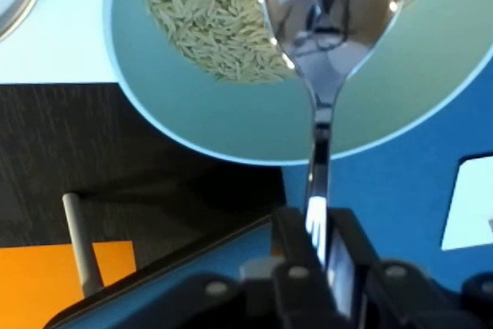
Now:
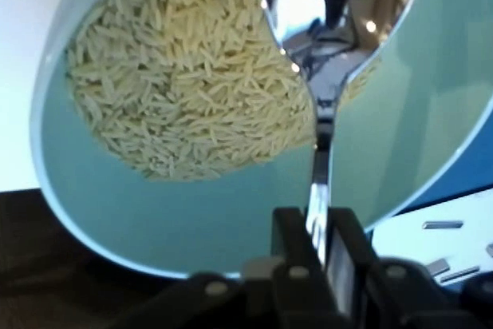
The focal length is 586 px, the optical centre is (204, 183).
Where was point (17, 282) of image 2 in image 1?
[125, 191]
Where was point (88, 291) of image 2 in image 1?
[188, 207]
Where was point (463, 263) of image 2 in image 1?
out of view
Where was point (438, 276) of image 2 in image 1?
out of view
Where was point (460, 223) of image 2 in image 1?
out of view
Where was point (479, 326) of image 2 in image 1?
on the gripper
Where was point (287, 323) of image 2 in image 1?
on the gripper
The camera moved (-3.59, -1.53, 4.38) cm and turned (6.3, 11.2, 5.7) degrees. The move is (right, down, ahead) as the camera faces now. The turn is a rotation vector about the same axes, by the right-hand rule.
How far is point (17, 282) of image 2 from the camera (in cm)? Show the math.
Match in image 1: (125, 191)
Lens distortion: small
Corrected for the turn = (125, 191) rotated by (-6.3, -11.2, -5.7) degrees = (7, 272)
Parallax in x = 7 - 17 = -10 px
Pixels from centre = 7 - 204 = -197 px
Depth = (focal length · move right - pixels from centre · move ahead) / parallax = (586 · (-3.59) - (-197) · 4.38) / (-10) = (-2103.74 - (-862.86)) / (-10) = -1240.88 / (-10) = 124.1 cm
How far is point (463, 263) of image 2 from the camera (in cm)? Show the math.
Match in image 1: out of view, so can't triangulate
Depth by eye ≈ 76.2 cm
